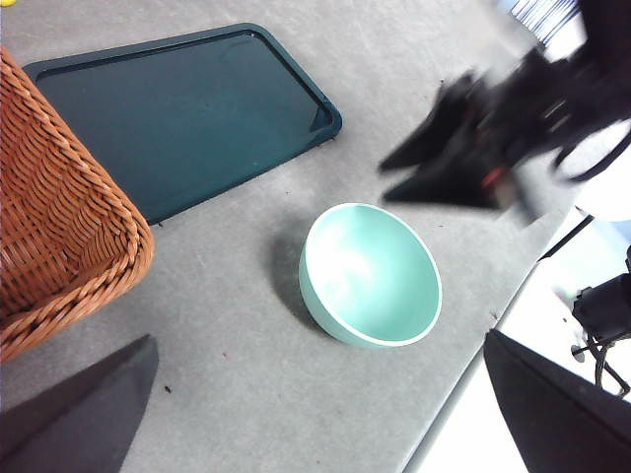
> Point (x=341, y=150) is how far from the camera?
47.8 cm.
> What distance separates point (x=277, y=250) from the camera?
37.9 cm.
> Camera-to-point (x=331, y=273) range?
39.3 cm.
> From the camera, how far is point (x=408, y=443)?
34.5 cm.
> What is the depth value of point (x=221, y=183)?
38.0 cm.
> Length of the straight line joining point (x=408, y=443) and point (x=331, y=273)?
14.7 cm.
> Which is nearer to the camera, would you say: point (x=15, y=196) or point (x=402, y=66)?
Point (x=15, y=196).
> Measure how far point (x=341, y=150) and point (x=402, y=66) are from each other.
22.2 cm.
